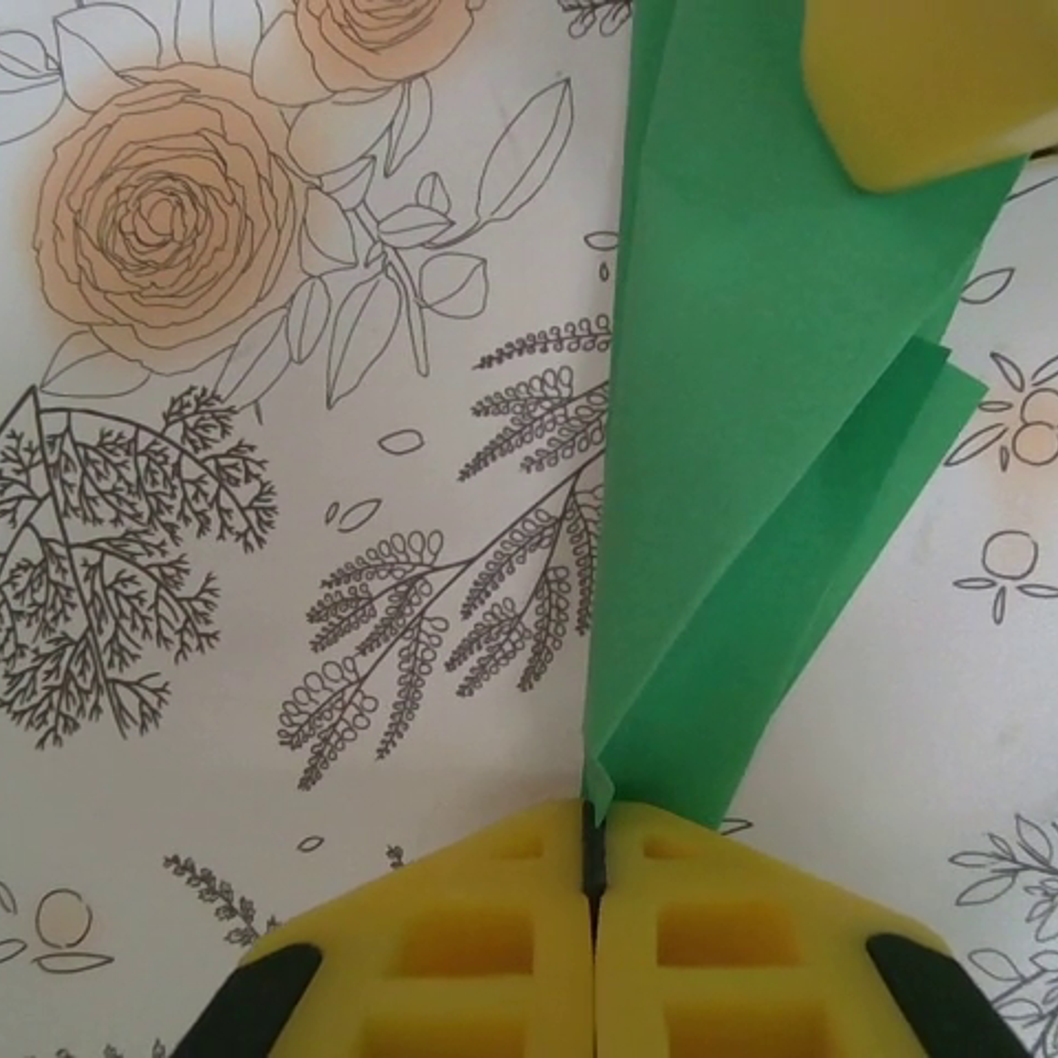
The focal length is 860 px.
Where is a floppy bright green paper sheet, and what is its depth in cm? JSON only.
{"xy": [787, 406], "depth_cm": 8.8}
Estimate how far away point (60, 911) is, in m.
0.105
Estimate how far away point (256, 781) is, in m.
0.103
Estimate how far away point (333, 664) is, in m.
0.104
